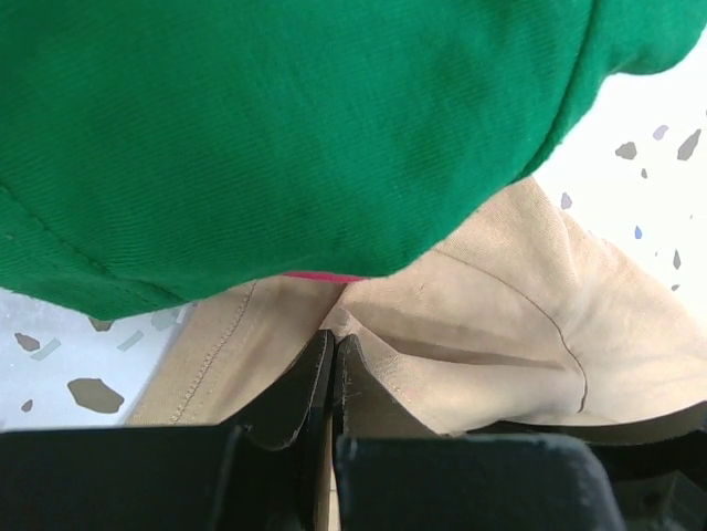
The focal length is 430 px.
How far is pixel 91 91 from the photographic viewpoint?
0.159 feet

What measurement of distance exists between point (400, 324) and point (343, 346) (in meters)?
0.087

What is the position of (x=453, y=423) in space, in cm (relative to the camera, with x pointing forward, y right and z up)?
(23.4, 5.1, -8.4)

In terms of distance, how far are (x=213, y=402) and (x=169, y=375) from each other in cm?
2.3

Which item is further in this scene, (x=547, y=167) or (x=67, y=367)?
(x=547, y=167)

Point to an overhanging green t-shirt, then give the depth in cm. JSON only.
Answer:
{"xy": [276, 133], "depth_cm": 5.1}

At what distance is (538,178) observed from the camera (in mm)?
229

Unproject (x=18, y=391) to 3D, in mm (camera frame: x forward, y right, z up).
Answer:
(156, -126, -45)

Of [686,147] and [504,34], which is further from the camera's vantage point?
[686,147]

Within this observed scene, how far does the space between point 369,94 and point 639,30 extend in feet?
0.123

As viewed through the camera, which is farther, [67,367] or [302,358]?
[67,367]

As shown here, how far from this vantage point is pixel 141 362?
172mm

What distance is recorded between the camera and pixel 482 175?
5.9cm

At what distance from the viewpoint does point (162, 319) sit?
0.559 feet

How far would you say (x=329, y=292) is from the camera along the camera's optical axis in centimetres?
19.7

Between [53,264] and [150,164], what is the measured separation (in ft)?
0.082

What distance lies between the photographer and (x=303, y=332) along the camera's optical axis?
19.9cm

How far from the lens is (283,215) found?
5.6cm
